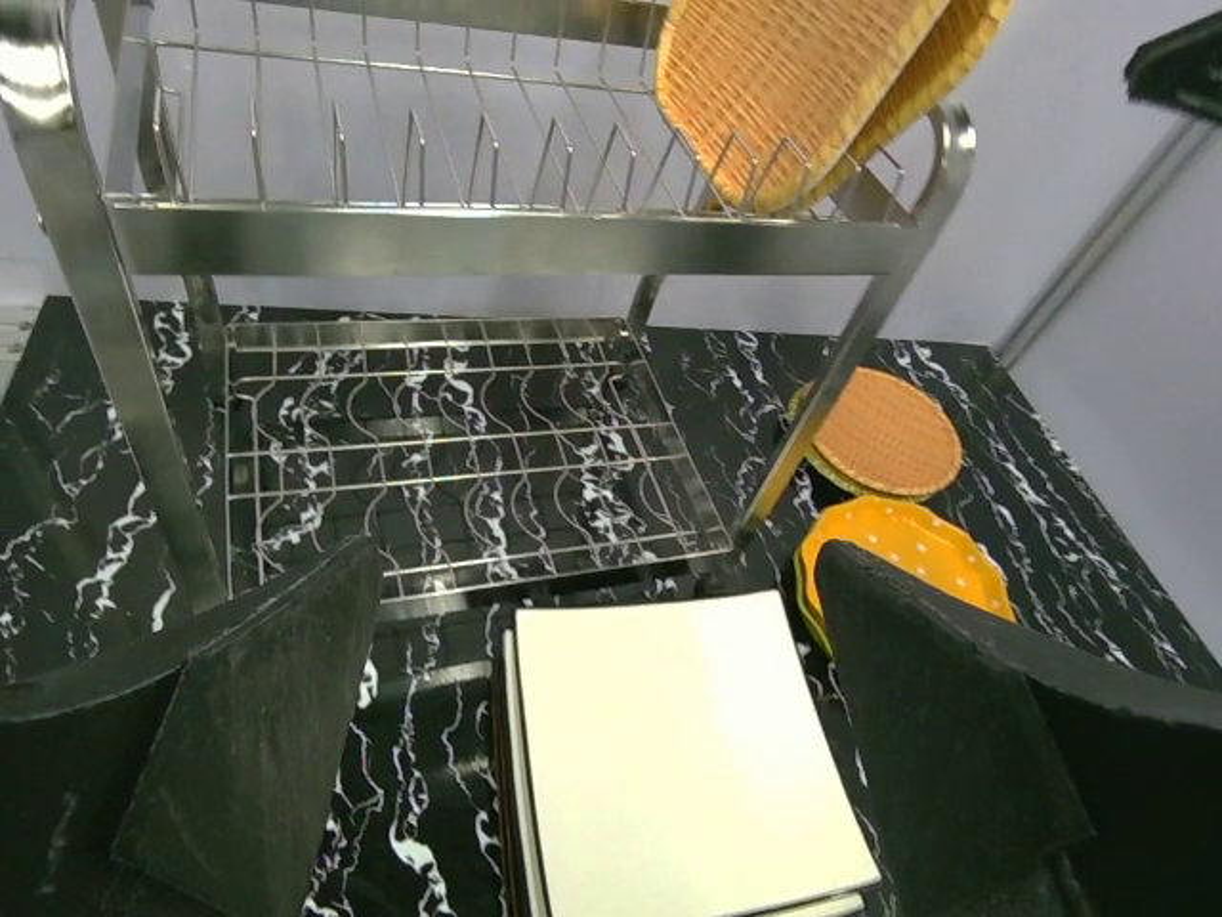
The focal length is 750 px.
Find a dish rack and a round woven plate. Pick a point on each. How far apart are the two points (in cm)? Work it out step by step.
Dish rack: at (298, 138), depth ≈ 62.1 cm
Round woven plate: at (888, 444), depth ≈ 79.6 cm
Offset in the image plane ≈ 61.4 cm
Depth offset = 79.6 - 62.1 = 17.5 cm
Distance = sqrt(offset in the image plane^2 + depth offset^2) = sqrt(61.4^2 + 17.5^2) = 63.8 cm
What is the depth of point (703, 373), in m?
0.840
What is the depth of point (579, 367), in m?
0.797
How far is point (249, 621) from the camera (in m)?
0.096
